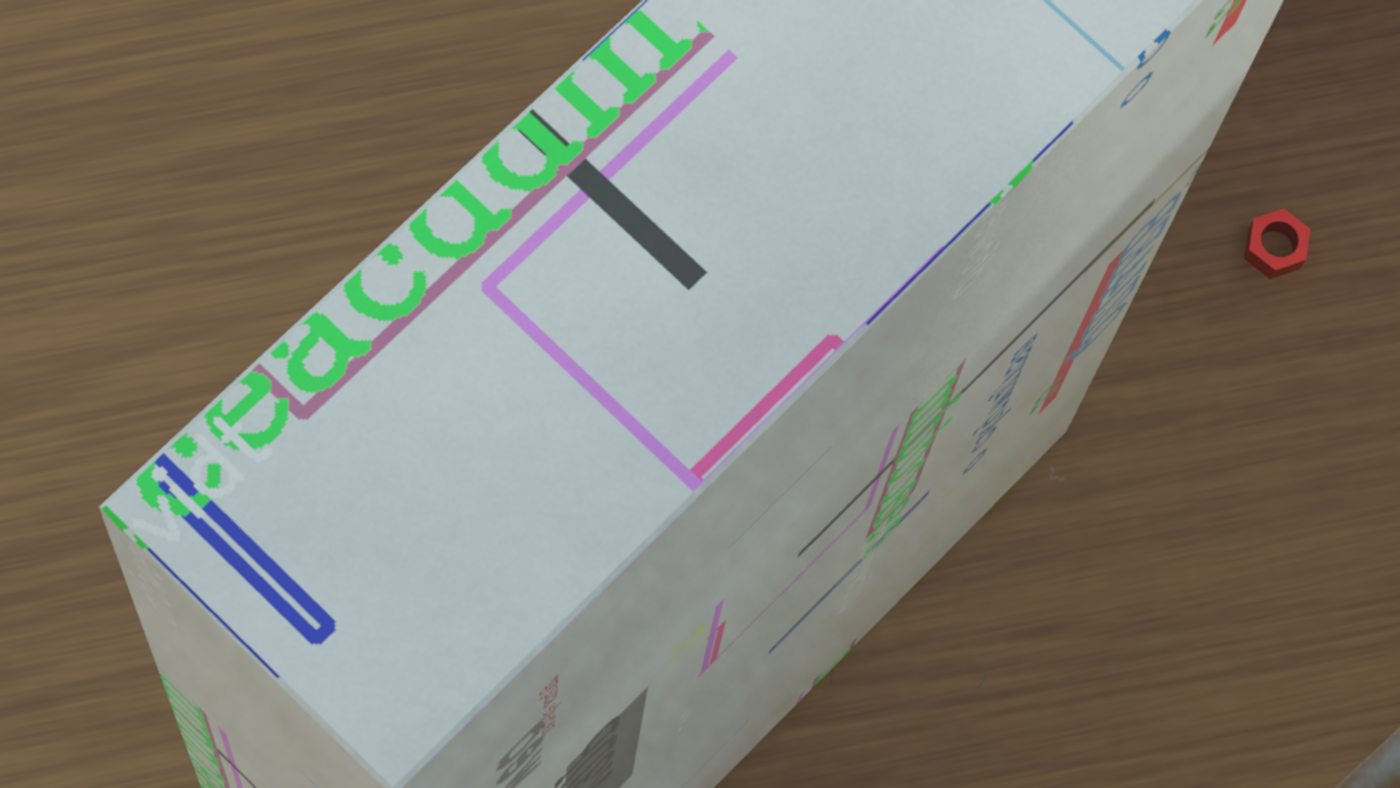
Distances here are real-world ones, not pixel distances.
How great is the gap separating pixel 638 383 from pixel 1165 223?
0.207 meters

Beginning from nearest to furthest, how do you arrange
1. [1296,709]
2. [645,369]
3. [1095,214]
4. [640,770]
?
1. [645,369]
2. [1095,214]
3. [640,770]
4. [1296,709]

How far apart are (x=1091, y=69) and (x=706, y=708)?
200 mm

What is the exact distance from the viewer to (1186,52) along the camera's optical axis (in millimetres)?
576

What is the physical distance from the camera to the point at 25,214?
0.851m

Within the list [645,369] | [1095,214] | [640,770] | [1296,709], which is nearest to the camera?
[645,369]

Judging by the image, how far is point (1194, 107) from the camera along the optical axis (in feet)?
2.057

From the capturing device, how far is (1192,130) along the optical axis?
2.119 ft

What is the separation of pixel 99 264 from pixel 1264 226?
0.259 metres

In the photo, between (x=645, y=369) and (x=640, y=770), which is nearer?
(x=645, y=369)

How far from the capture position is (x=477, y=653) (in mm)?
518

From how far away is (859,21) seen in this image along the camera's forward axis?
1.797ft

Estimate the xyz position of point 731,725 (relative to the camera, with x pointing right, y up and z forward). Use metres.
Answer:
(0.006, -0.066, 0.761)

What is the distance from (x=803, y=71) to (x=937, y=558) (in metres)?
0.302

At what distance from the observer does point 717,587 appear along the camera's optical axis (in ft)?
1.985

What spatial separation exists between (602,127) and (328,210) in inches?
12.68

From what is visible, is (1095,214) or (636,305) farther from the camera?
(1095,214)

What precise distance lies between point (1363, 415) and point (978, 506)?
96 millimetres

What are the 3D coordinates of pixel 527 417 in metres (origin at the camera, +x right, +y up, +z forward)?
(-0.024, -0.003, 0.528)

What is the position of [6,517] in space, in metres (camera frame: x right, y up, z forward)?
(-0.150, -0.027, 0.831)

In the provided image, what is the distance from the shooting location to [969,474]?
76.3cm

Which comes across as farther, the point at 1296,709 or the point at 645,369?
the point at 1296,709

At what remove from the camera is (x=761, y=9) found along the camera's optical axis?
1.796 ft
